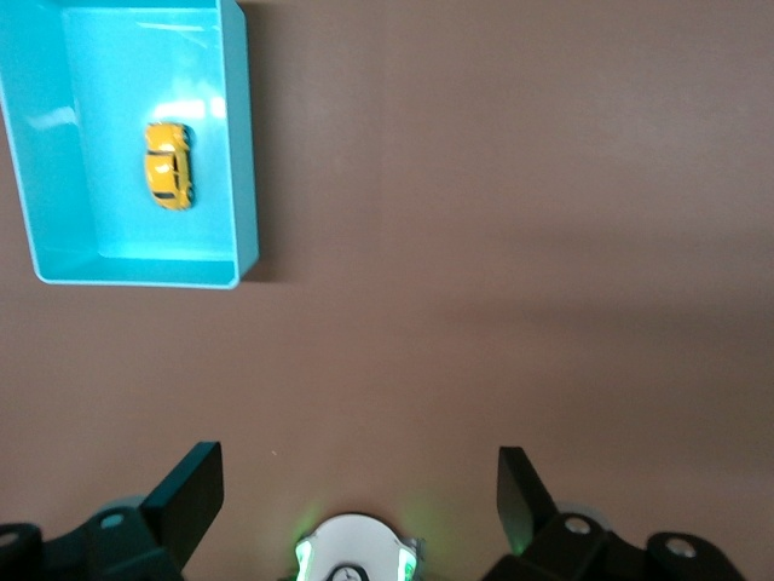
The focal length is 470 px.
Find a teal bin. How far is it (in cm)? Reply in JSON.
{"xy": [94, 69], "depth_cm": 56.5}
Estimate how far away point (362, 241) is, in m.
0.611
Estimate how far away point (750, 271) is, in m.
0.598
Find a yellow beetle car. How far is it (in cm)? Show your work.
Pixel: (167, 172)
Edges: (165, 122), (170, 208)
Apparent size = √((170 − 165)² + (208 − 122)²) = 86 px
True size ≈ 10.3 cm
Distance = focal length × true size / apparent size = 470 × 10.3 / 86 = 56.3 cm
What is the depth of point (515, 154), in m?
0.573
